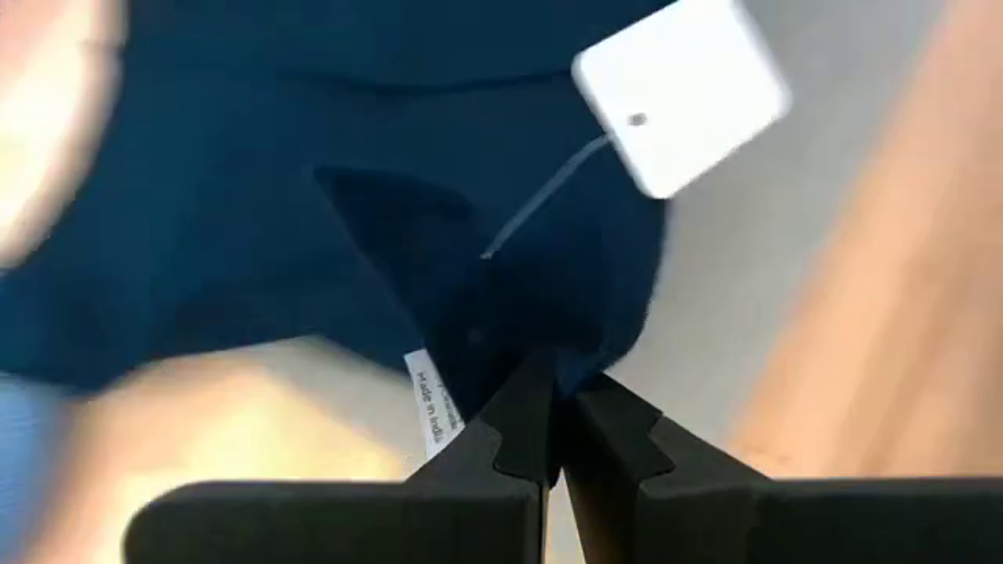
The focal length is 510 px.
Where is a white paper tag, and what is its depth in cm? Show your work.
Position in the image: (680, 96)
Endpoints: (609, 135), (762, 42)
Span in pixels = sqrt((762 - 609)^2 + (135 - 42)^2) = 179 px
Actual span ≈ 9.5 cm
Depth = focal length * actual span / span in pixels = 510 * 9.5 / 179 = 27.1 cm
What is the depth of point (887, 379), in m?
0.23
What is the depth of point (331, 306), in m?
0.27
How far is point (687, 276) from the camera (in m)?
0.25
